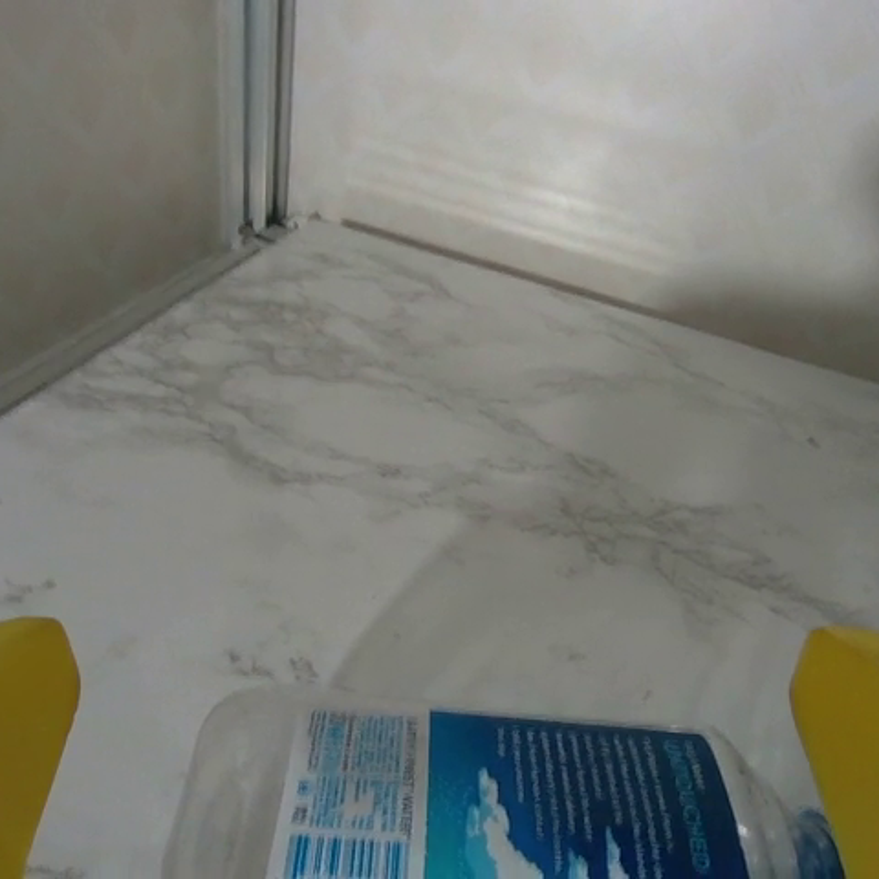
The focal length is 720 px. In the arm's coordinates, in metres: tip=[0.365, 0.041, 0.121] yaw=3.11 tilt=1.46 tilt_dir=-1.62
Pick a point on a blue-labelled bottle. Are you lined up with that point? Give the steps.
Blue-labelled bottle: at (484, 806)
Where the gripper would land if lowered vertically: (381, 857)
Gap right in the picture ≈ 0.020 m
Gap up in the picture ≈ 0.011 m
Picture right, in the arm's axes = (cos(yaw), sin(yaw)) = (cos(3.11), sin(3.11)) = (-1.000, 0.032)
Picture up, in the arm's axes = (-sin(yaw), cos(yaw)) = (-0.032, -1.000)
Move = gap right × picture right + gap up × picture up = 0.020 × (-1.000, 0.032) + 0.011 × (-0.032, -1.000) = (-0.020, -0.010) m
Target = tip + move = (0.365, 0.041) + (-0.020, -0.010) = (0.345, 0.031) m
Length of the move = √((-0.020)² + (-0.010)²) = 0.022 m
Lined up (within 0.02 m)? 0.022 ≥ 0.02, so no
